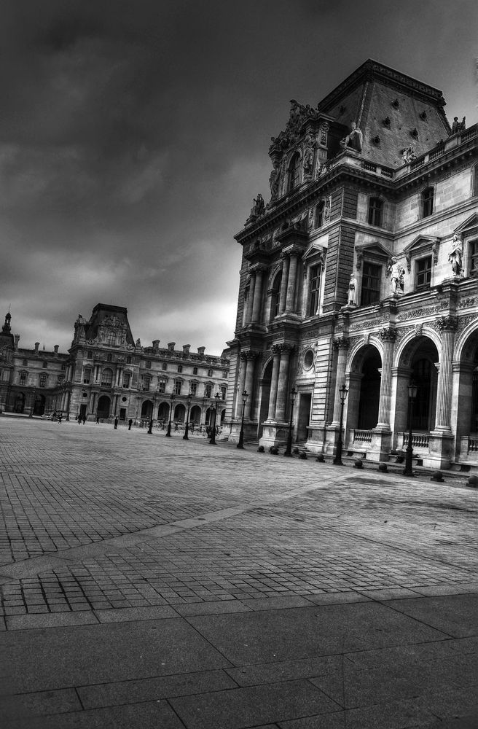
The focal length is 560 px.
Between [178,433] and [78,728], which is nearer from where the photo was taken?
[78,728]

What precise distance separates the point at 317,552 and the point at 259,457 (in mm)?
22124

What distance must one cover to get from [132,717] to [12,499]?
7372 millimetres

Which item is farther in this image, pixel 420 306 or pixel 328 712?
pixel 420 306

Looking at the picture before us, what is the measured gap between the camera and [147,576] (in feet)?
19.0

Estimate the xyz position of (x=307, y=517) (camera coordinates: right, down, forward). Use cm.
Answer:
(130, 292, 1059)

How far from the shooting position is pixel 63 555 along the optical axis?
6301 mm

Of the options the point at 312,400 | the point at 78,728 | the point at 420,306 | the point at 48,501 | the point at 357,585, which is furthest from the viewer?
the point at 312,400

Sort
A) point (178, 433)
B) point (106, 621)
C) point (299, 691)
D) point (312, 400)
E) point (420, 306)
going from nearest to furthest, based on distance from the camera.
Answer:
point (299, 691) → point (106, 621) → point (420, 306) → point (312, 400) → point (178, 433)

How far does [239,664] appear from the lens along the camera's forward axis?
3.82 metres

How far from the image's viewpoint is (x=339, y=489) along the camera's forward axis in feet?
54.3

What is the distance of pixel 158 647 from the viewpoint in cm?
398

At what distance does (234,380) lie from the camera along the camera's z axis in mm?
51094

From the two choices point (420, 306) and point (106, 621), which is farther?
point (420, 306)

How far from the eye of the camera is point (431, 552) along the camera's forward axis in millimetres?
8148

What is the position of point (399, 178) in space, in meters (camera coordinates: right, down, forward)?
(11.44, -13.26, 39.62)

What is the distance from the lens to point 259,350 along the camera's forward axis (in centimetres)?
4759

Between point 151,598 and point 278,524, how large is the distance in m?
4.78

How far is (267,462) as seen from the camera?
84.8 ft

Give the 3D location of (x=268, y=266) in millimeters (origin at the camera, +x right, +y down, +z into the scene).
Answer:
(2577, -8558, 48594)

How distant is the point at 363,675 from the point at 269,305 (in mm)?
44616

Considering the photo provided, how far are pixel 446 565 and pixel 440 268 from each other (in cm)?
3061

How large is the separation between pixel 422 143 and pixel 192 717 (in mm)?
49627
